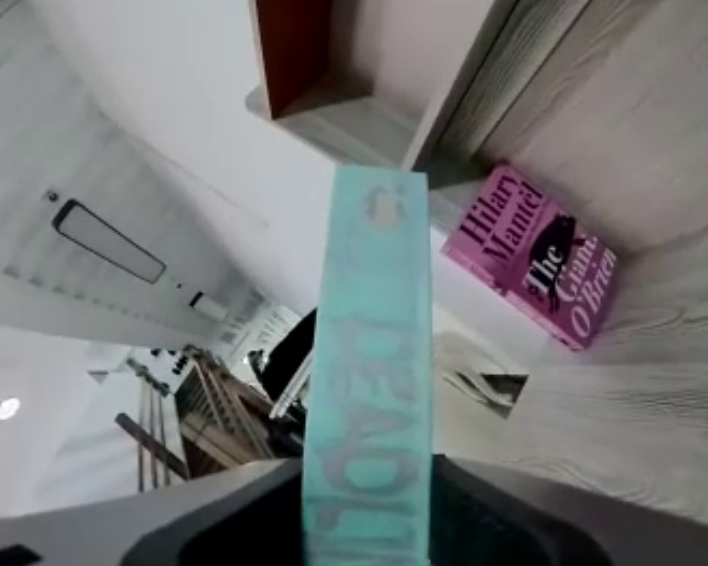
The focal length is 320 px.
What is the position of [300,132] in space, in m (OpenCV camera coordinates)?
(-0.078, -0.216, 0.446)

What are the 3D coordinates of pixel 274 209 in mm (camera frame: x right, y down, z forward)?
(-314, -290, 1260)

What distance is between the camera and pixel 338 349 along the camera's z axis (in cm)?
9.8

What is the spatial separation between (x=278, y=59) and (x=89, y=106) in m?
1.955

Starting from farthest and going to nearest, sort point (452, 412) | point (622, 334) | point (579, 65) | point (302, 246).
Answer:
point (302, 246)
point (452, 412)
point (622, 334)
point (579, 65)

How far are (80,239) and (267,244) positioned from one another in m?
1.105

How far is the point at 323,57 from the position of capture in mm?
440

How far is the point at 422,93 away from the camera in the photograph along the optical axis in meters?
0.415

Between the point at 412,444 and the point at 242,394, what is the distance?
13.640 ft

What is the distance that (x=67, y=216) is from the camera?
4.615 ft

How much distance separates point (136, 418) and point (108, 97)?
159.65 inches

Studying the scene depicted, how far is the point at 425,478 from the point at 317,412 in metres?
0.038

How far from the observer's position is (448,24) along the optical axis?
30.8cm

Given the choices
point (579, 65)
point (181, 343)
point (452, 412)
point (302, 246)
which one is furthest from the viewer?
point (181, 343)

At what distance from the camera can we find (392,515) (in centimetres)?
8.1

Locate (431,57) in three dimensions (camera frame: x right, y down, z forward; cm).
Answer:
(9.4, -28.3, 35.8)

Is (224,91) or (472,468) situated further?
(224,91)

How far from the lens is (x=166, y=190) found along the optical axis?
2.454m

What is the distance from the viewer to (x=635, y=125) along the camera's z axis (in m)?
0.259

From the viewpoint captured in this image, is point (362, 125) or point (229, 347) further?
point (229, 347)

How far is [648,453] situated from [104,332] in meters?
3.329

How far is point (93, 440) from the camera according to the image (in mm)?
2851

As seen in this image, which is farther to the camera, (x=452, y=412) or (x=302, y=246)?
(x=302, y=246)
